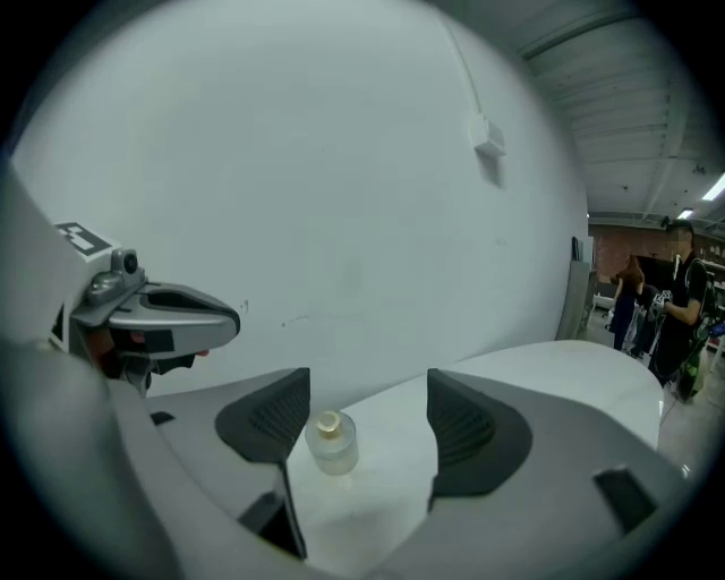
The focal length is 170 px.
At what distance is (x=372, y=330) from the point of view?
0.311 m

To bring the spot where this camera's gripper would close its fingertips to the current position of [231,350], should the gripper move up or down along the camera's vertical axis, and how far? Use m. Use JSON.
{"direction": "down", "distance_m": 0.055}

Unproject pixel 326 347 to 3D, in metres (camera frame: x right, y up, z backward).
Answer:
(-0.064, -0.106, -0.290)

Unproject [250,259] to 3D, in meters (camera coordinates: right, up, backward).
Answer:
(-0.167, 0.041, -0.228)

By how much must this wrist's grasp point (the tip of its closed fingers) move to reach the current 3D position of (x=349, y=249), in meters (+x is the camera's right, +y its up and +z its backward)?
(-0.015, 0.113, -0.163)

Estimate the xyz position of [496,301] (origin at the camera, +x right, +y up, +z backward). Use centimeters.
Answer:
(38.2, -4.2, -41.6)

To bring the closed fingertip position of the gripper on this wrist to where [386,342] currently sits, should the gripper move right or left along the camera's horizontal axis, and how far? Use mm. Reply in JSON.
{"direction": "right", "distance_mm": 54}

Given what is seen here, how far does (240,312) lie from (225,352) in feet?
0.277

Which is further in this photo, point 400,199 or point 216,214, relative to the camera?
point 400,199

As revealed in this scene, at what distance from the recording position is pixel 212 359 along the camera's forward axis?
23.0 centimetres

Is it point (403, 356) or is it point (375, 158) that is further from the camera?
point (403, 356)

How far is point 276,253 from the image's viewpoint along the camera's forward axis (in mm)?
238

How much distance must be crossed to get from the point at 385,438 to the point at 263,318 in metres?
0.290

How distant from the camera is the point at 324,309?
27.7 centimetres

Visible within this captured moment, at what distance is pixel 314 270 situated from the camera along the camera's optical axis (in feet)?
0.851

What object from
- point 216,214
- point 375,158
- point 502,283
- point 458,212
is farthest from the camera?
point 502,283

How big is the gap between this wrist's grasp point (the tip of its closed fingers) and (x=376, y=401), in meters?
0.260

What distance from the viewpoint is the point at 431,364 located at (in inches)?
14.89

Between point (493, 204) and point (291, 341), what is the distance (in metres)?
0.543

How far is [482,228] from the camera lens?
345 mm

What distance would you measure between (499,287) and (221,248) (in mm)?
628

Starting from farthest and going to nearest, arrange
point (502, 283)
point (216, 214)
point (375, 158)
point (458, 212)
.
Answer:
point (502, 283) → point (458, 212) → point (375, 158) → point (216, 214)

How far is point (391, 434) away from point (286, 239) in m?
0.368

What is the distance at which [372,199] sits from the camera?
0.263 metres

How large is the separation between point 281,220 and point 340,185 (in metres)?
0.106

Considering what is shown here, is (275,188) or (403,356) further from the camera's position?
(403,356)

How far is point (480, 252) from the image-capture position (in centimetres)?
35.7
